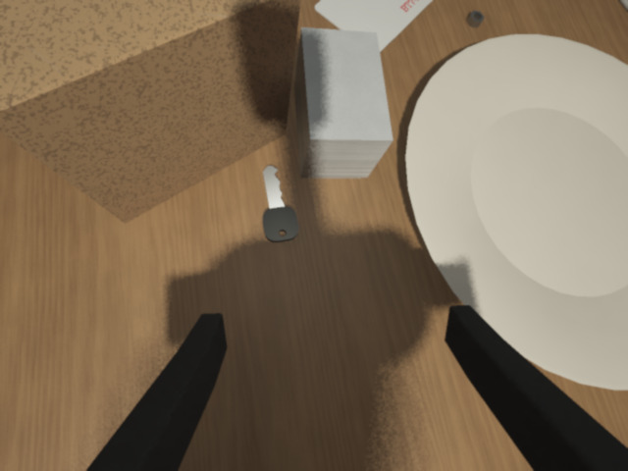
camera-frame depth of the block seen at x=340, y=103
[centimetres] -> 15.5
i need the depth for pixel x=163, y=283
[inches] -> 6.3
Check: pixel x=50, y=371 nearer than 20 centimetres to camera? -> Yep
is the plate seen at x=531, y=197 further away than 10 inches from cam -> Nope
